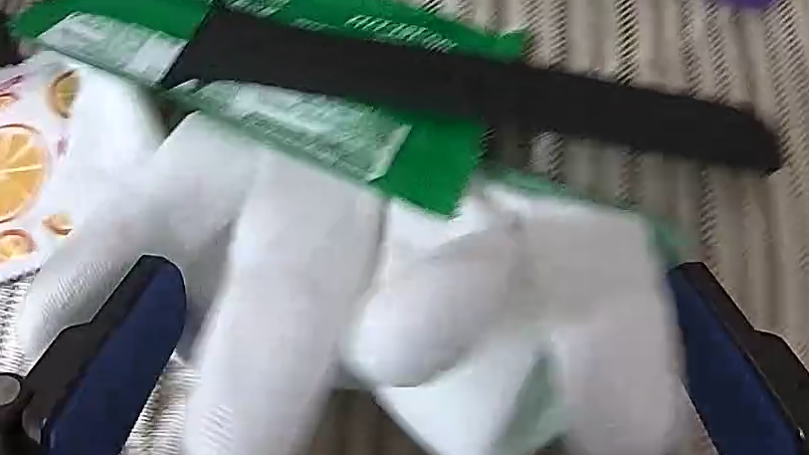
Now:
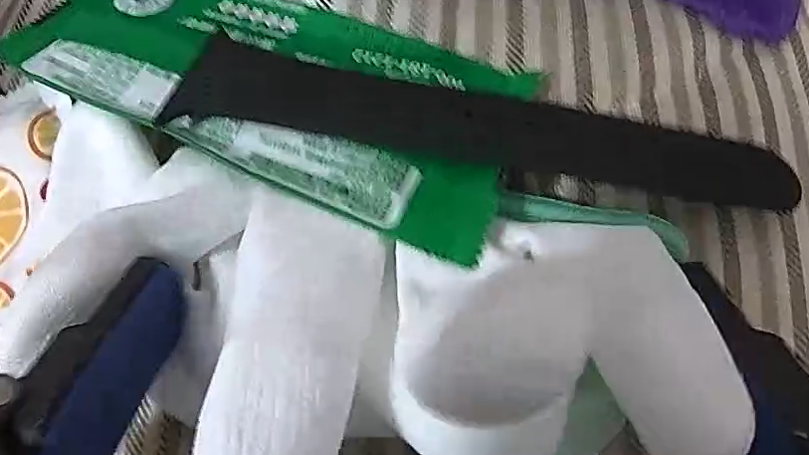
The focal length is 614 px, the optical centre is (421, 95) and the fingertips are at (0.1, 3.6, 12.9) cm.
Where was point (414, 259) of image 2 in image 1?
[397, 210]
